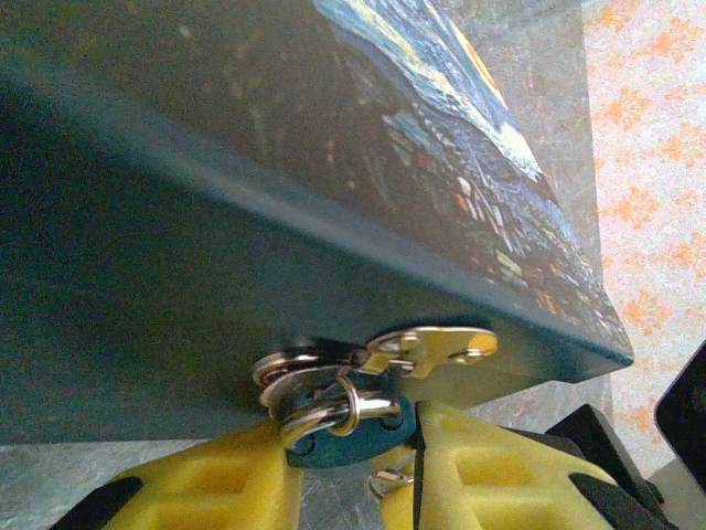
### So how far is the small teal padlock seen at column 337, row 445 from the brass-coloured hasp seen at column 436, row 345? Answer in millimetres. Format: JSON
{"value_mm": 28}

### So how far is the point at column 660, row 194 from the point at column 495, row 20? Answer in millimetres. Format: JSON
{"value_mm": 377}

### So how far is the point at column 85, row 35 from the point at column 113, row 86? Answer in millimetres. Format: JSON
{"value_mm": 5}

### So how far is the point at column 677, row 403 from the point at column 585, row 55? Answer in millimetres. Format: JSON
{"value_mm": 587}

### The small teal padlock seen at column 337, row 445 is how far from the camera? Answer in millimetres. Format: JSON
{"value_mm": 74}

